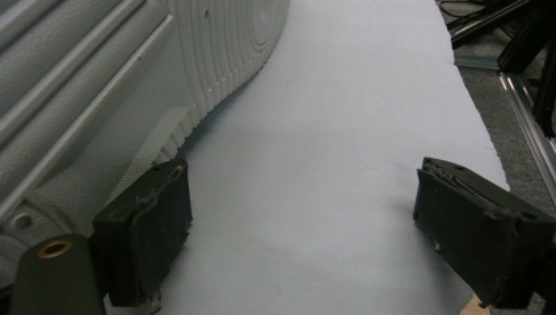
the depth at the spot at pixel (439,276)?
Depth: 9 centimeters.
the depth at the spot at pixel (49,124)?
Depth: 6 centimeters.
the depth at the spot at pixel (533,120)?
Depth: 95 centimeters.
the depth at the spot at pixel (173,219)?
Depth: 7 centimeters.
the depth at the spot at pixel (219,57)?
Depth: 11 centimeters.
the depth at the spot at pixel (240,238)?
Depth: 10 centimeters.
